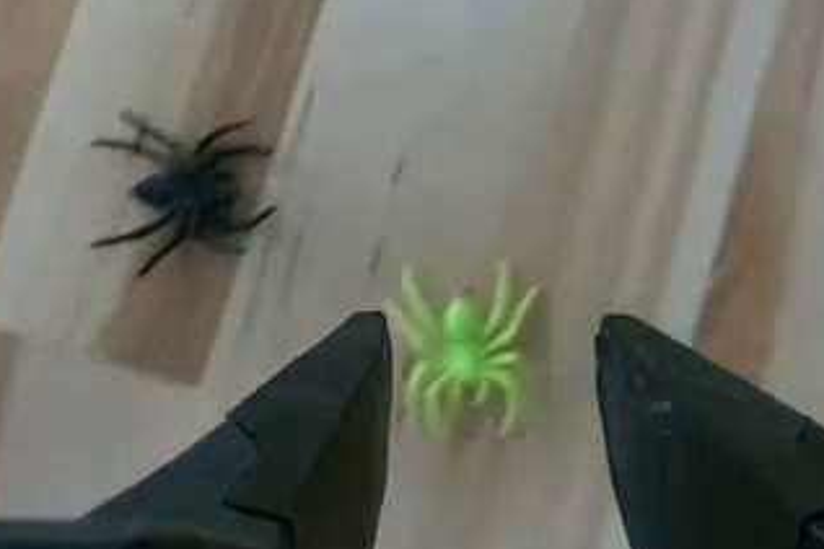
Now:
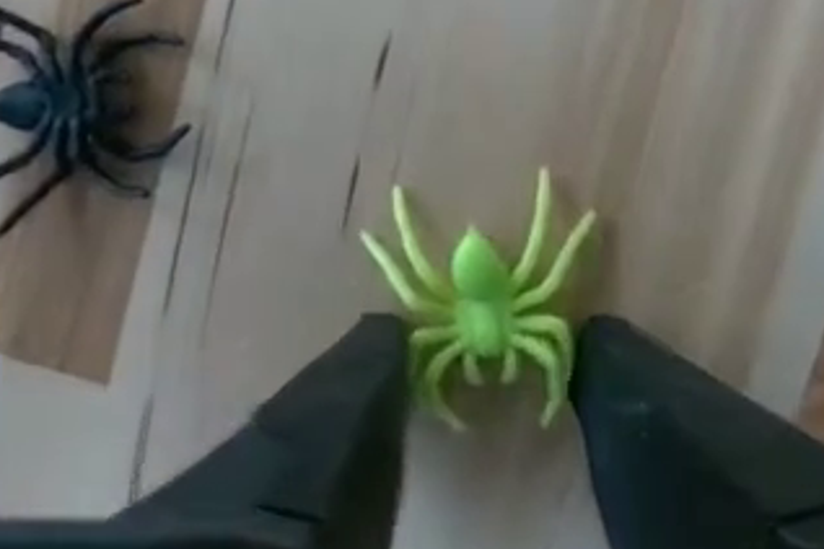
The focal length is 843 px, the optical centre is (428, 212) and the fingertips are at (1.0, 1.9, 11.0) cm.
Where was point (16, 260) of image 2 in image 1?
[141, 298]
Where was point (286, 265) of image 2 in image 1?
[326, 302]
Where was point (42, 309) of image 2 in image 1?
[156, 334]
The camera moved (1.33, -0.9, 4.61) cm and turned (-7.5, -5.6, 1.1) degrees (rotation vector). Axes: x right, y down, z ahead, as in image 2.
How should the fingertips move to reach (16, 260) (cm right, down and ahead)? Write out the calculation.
In image 1: (141, 298)
Lens distortion: small
Corrected for the turn = (141, 298) rotated by (7.5, 5.6, -1.1) degrees = (232, 191)
Disparity in x = 232 − 16 = 216 px
Pixels from centre = 232 − 428 = -196 px
Depth = (focal length × move right − pixels from centre × move ahead) ÷ disparity = (843 × 1.33 − (-196) × 4.61) ÷ 216 = (1121.19 − (-903.56)) ÷ 216 = 2024.75 ÷ 216 = 9.4 cm
Right of the camera = (x − centre x) × depth ÷ focal length = (16 − 428) × 9.4 ÷ 843 = -4.6 cm
Down from the camera = (y − centre y) × depth ÷ focal length = (260 − 212) × 9.4 ÷ 843 = 0.5 cm
From the fingertips = (right, down, depth) − fingertips = (-4.6, 0.5, 9.4) − (1.0, 1.9, 11.0) = (-5.6, -1.4, -1.6) cm
Is that point where the fingertips would close? no
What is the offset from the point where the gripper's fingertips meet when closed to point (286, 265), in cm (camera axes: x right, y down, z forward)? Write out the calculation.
In image 1: (326, 302)
Lens distortion: small
Corrected for the turn = (326, 302) rotated by (7.5, 5.6, -1.1) degrees = (410, 192)
Disparity in x = 410 − 286 = 124 px
Pixels from centre = 410 − 428 = -18 px
Depth = (focal length × move right − pixels from centre × move ahead) ÷ disparity = (843 × 1.33 − (-18) × 4.61) ÷ 124 = (1121.19 − (-82.98)) ÷ 124 = 1204.17 ÷ 124 = 9.7 cm
Right of the camera = (x − centre x) × depth ÷ focal length = (286 − 428) × 9.7 ÷ 843 = -1.6 cm
Down from the camera = (y − centre y) × depth ÷ focal length = (265 − 212) × 9.7 ÷ 843 = 0.6 cm
From the fingertips = (right, down, depth) − fingertips = (-1.6, 0.6, 9.7) − (1.0, 1.9, 11.0) = (-2.6, -1.3, -1.3) cm
Is that point where the fingertips would close? maybe
